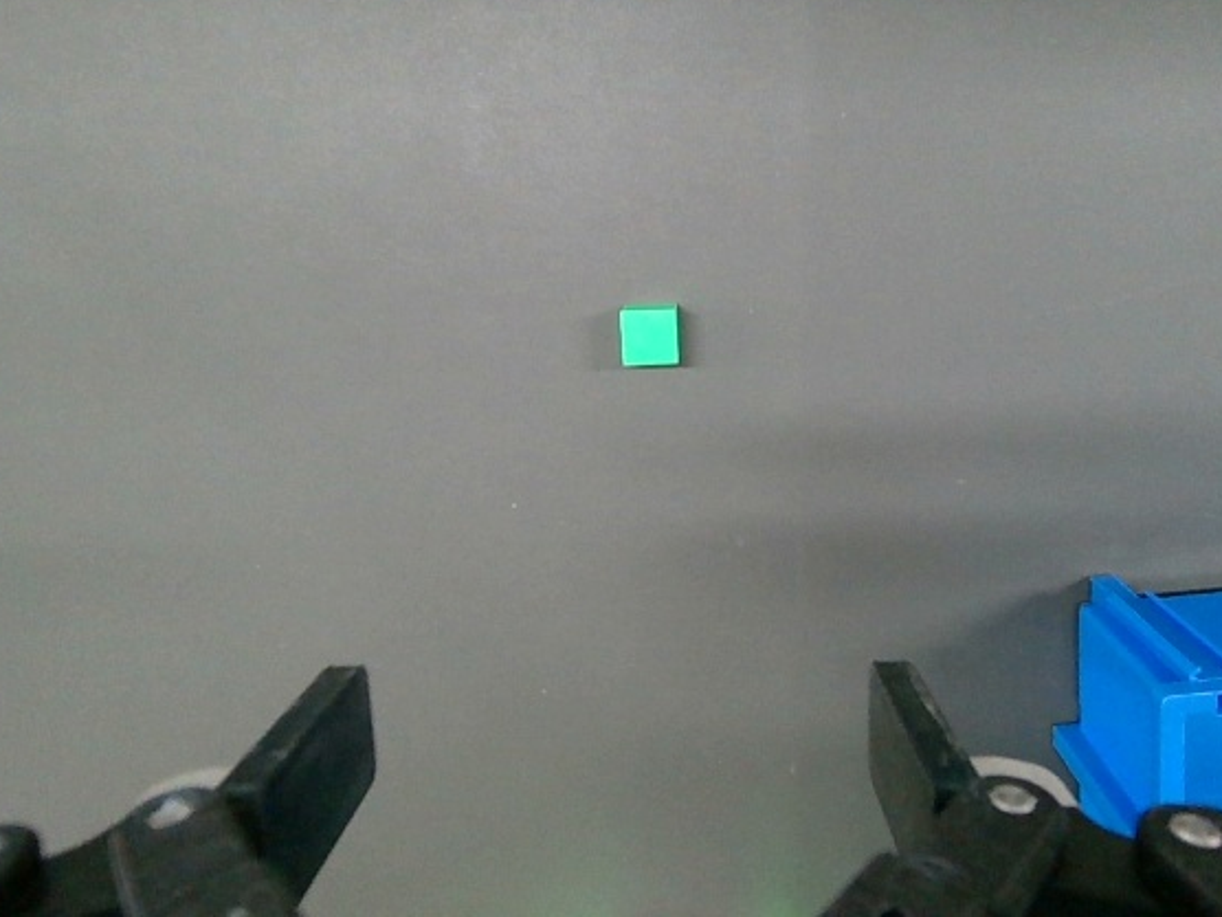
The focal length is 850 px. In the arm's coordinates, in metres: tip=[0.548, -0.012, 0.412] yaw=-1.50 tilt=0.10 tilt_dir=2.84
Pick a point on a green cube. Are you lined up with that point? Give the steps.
Green cube: at (649, 324)
Going straight down, the gripper lands at: (683, 381)
Error right in the image ≈ -0.021 m
Error up in the image ≈ 0.041 m
Image right, in the arm's axes = (cos(yaw), sin(yaw)) = (cos(-1.50), sin(-1.50)) = (0.071, -0.997)
Image up, in the arm's axes = (-sin(yaw), cos(yaw)) = (0.997, 0.071)
Move = error right * image right + error up * image up = -0.021 * (0.071, -0.997) + 0.041 * (0.997, 0.071) = (0.039, 0.024) m
New position = tip + move = (0.548, -0.012) + (0.039, 0.024) = (0.587, 0.012) m
Distance to move = sqrt(0.039^2 + 0.024^2) = 0.046 m
Lined up (within 0.02 m)? 0.046 >= 0.02, so no
